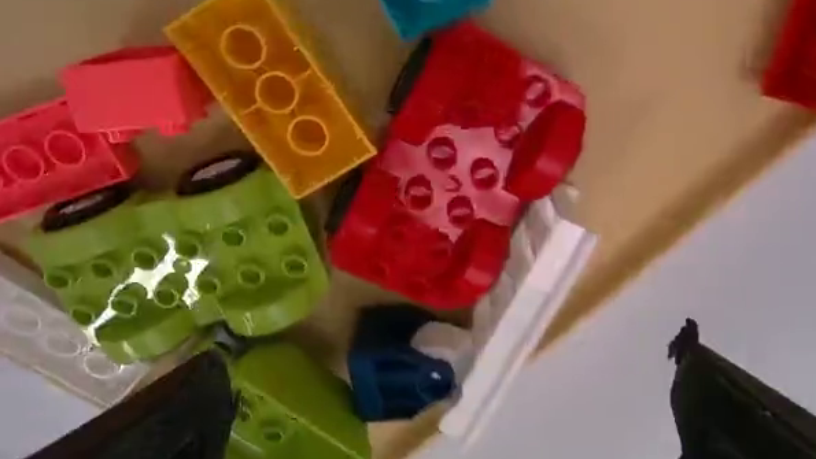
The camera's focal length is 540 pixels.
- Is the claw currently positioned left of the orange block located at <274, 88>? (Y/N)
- N
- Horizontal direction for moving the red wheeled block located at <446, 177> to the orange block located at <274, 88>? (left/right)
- left
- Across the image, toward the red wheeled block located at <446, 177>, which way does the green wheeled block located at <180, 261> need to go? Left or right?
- right
